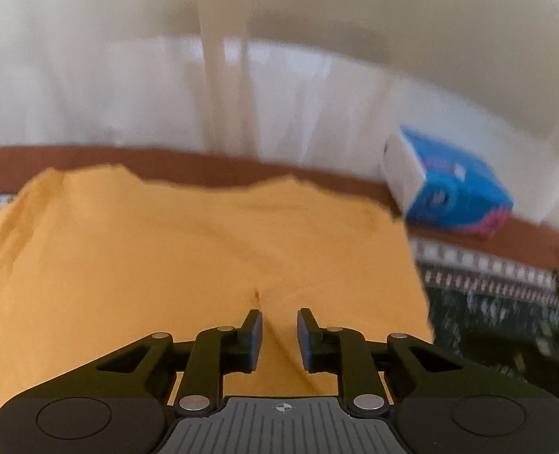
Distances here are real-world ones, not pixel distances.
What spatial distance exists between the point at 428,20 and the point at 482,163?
18.1 centimetres

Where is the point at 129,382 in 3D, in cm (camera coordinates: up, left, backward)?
(-3.9, 3.8, -6.1)

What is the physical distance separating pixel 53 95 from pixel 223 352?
302 mm

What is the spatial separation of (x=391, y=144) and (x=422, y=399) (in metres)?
0.282

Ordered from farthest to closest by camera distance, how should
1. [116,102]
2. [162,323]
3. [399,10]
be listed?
[116,102], [399,10], [162,323]

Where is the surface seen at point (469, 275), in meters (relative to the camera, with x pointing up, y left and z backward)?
(-0.044, -0.181, -0.240)

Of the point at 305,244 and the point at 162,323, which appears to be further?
the point at 305,244

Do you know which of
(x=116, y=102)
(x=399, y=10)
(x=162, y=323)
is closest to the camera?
(x=162, y=323)

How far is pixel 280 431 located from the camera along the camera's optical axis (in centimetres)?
4.9

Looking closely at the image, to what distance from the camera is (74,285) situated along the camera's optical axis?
0.157 meters

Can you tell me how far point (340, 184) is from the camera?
0.300 metres

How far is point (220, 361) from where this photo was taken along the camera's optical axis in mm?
79

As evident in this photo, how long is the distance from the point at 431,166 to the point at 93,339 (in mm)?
298

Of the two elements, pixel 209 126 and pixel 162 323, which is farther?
pixel 209 126

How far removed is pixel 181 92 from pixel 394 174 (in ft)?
0.727

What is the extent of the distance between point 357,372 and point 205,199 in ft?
0.630

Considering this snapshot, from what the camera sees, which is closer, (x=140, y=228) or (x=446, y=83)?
(x=140, y=228)

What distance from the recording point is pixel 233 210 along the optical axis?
23.0 centimetres

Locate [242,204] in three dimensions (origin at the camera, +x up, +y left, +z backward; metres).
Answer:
(0.018, 0.029, -0.236)

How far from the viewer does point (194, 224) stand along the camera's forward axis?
21.5 centimetres

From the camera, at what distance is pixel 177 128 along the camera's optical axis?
0.890ft

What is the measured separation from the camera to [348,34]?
0.215m

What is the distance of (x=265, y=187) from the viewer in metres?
0.252
